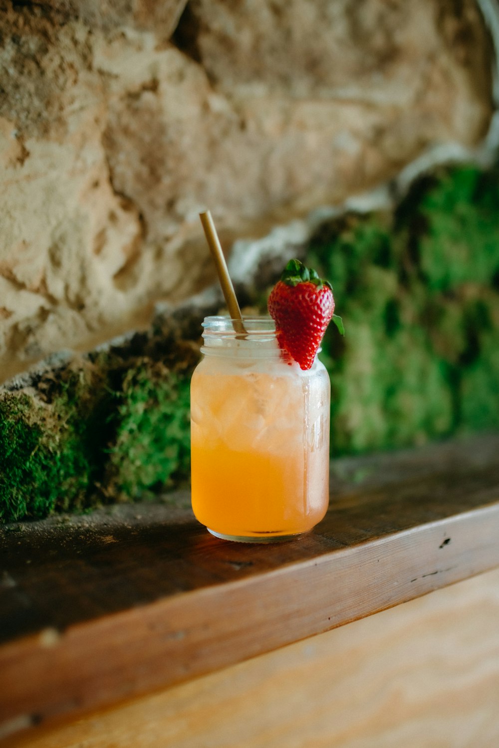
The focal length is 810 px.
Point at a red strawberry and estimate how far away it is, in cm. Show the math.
Pixel: (301, 311)
Edges: (298, 260), (304, 369)
Apparent size = sqrt((304 - 298)^2 + (369 - 260)^2) = 109 px
Real size ≈ 6.2 cm
Distance from the camera = focal length * real size / apparent size = 810 * 6.2 / 109 = 46.1 cm
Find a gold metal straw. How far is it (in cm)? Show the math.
Pixel: (223, 272)
Edges: (205, 212), (242, 334)
Apparent size = sqrt((242 - 205)^2 + (334 - 212)^2) = 127 px
Real size ≈ 7.9 cm
Distance from the camera = focal length * real size / apparent size = 810 * 7.9 / 127 = 50.4 cm
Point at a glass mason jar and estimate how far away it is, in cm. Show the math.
Pixel: (258, 435)
Edges: (245, 321), (269, 541)
Apparent size = sqrt((269 - 245)^2 + (541 - 321)^2) = 221 px
Real size ≈ 13.0 cm
Distance from the camera = focal length * real size / apparent size = 810 * 13.0 / 221 = 47.6 cm
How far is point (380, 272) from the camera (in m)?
0.673
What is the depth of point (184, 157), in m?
0.567
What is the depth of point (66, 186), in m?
0.521
